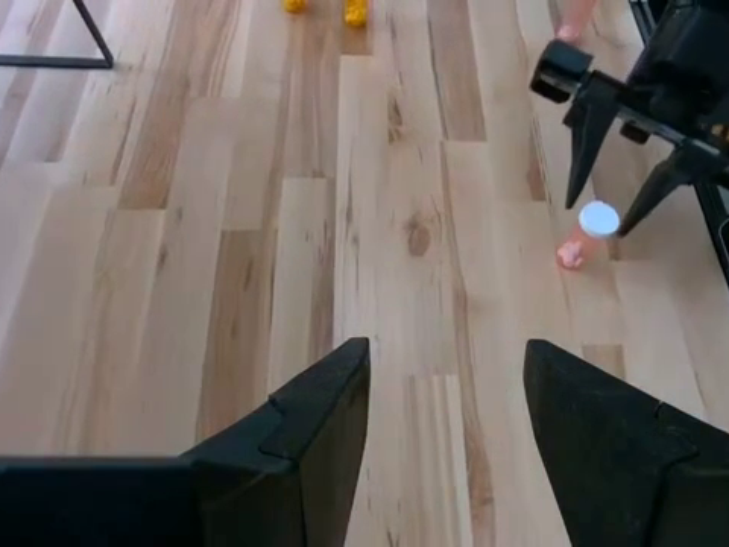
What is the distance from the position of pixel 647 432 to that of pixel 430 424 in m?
0.278

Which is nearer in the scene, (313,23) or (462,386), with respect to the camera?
(462,386)

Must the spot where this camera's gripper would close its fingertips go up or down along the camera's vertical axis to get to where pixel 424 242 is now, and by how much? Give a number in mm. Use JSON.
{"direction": "up", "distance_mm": 44}

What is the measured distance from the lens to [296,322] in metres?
0.360

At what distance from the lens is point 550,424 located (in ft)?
0.292

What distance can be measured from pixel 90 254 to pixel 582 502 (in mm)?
392

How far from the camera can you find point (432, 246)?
385 mm

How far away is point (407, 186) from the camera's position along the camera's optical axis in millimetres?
409

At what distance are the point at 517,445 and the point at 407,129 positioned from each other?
27.5cm

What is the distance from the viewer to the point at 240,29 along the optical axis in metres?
0.486

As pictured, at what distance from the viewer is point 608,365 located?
343 millimetres

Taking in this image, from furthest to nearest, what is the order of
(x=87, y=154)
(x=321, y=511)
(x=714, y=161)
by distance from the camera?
(x=87, y=154)
(x=714, y=161)
(x=321, y=511)

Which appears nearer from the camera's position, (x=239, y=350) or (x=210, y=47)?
(x=239, y=350)

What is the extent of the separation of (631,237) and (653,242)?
0.76 inches

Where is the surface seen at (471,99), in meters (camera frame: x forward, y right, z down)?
(0.449, 0.100, -0.161)

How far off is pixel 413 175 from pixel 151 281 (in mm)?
219

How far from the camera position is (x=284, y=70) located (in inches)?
18.23

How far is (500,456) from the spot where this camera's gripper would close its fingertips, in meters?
0.244

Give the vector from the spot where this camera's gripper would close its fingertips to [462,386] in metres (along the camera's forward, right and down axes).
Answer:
(0.231, 0.048, 0.059)

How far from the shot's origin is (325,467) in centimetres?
6.9

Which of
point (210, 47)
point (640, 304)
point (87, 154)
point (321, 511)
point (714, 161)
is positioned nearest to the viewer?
point (321, 511)

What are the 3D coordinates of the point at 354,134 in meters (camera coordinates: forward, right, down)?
(0.431, -0.008, -0.121)

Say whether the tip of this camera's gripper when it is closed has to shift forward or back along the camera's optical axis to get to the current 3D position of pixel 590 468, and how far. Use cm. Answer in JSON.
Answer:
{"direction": "back", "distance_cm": 3.3}

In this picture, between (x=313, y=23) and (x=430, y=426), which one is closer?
(x=430, y=426)

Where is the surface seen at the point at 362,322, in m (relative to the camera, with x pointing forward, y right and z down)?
(0.359, -0.001, 0.036)

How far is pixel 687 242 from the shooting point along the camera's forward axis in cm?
38.4

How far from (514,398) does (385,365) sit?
0.306 feet
